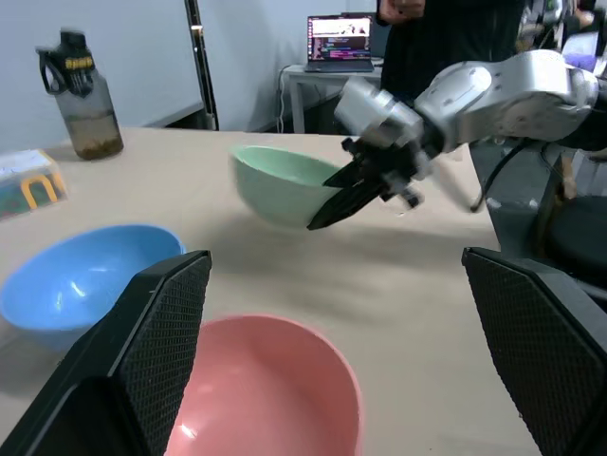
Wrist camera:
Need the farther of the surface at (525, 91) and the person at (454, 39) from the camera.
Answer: It would be the person at (454, 39).
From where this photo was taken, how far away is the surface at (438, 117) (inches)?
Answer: 12.0in from the camera.
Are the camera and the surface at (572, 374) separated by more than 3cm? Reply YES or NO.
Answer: YES
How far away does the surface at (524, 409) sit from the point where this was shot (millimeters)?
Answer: Its depth is about 75mm.
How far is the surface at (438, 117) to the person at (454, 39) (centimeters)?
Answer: They're about 78.2cm apart.
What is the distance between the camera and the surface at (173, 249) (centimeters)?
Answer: Its depth is about 32.5cm.
